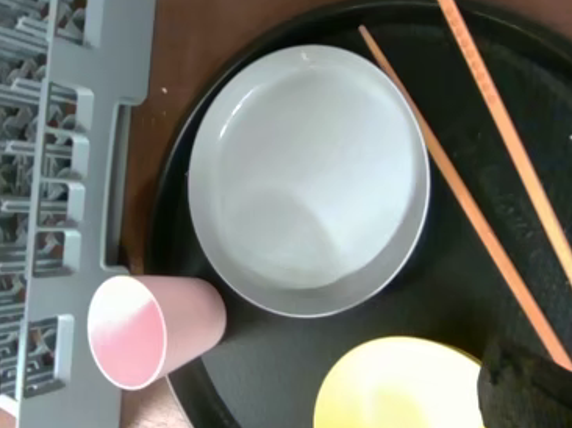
Going 290 mm along the direction the fingers point: short of the pink cup still?
(a) No
(b) Yes
(a)

How far off are the gripper fingertips from the bowl at (308, 163)?
(a) 279 mm
(b) 172 mm
(a)

On which side, left or right, of the fingers is the pink cup?
(a) right
(b) left
(b)

